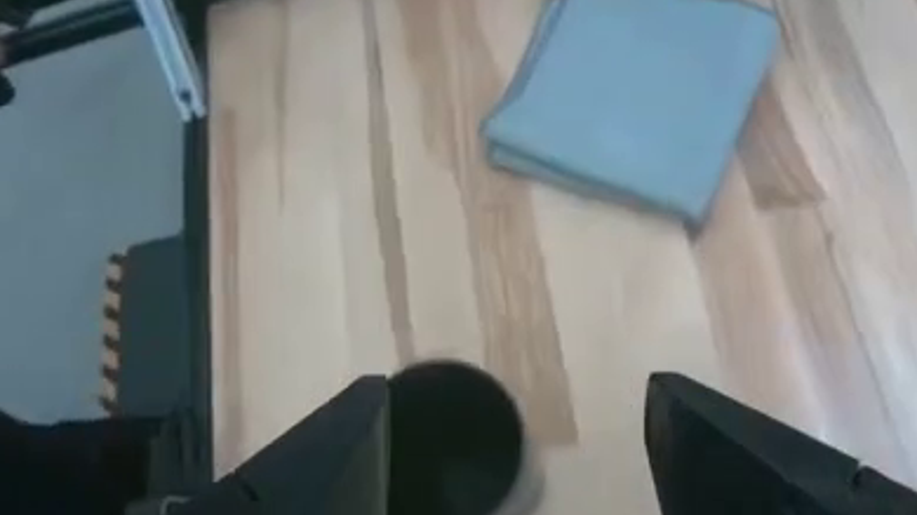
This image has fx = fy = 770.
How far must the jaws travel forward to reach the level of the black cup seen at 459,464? 17.4 cm ahead.
